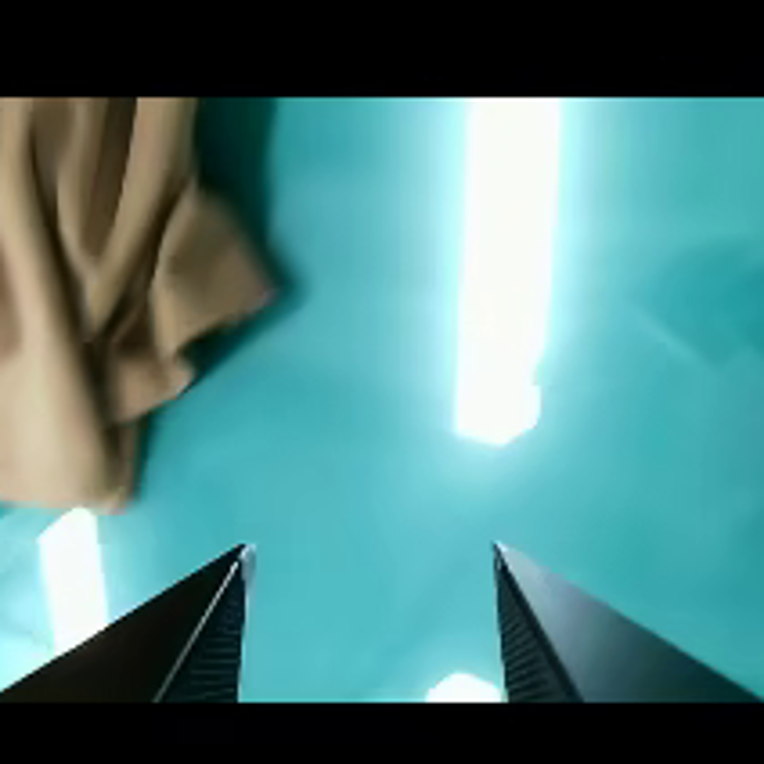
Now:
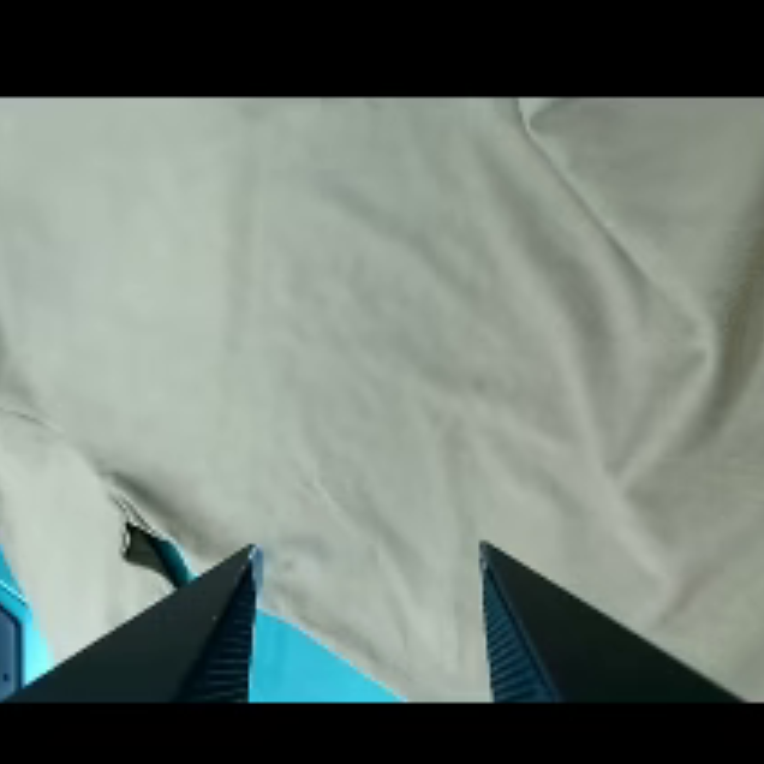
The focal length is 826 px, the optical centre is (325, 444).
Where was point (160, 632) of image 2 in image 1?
on the gripper
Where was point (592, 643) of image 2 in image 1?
on the gripper
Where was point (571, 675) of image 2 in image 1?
on the gripper
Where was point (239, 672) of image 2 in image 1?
on the gripper
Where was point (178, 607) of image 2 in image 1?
on the gripper
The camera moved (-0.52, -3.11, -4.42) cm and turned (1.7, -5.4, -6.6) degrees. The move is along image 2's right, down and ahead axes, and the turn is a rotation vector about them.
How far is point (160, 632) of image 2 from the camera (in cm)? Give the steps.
Same point in image 1: it moves with the camera, so can't triangulate
Estimated depth ≈ 12.6 cm
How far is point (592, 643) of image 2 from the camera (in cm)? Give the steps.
Same point in image 1: it moves with the camera, so can't triangulate
Estimated depth ≈ 11.9 cm
